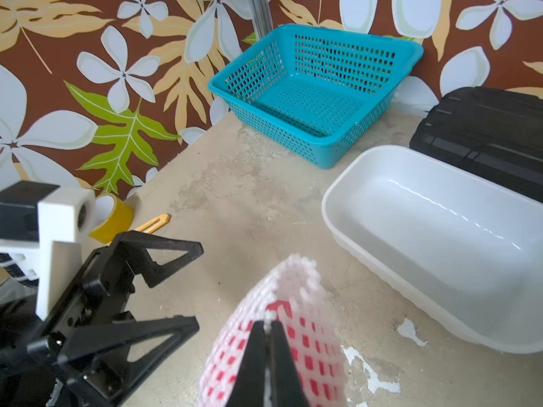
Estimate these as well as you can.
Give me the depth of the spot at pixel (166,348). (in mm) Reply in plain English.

The estimated depth of the spot at pixel (166,348) from the camera is 173 millimeters.

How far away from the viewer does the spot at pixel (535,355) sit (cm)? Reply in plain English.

From the lens, the spot at pixel (535,355) is about 24.4 centimeters away.

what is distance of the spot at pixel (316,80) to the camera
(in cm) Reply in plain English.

Along the camera's viewing axis, the spot at pixel (316,80) is 56.6 centimeters out.

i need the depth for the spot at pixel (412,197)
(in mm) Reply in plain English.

The z-distance from the camera to the spot at pixel (412,197) is 355 millimeters.

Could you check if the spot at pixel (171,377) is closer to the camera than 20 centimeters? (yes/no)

no

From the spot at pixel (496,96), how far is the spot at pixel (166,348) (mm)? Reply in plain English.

Measured point to point, the spot at pixel (496,96) and the spot at pixel (166,348) are 498 millimeters apart.

